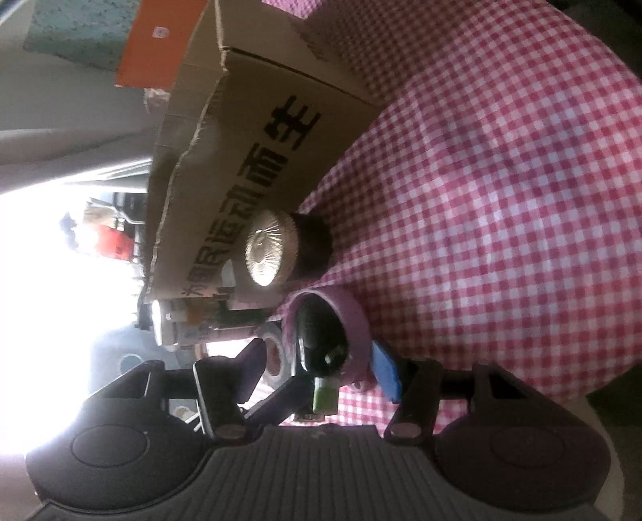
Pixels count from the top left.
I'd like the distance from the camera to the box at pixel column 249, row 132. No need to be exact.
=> 0.16m.
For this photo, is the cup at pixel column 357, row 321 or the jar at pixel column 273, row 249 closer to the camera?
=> The cup.
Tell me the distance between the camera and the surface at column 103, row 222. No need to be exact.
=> 1.89m.
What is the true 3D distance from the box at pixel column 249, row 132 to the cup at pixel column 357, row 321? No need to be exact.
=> 0.13m.
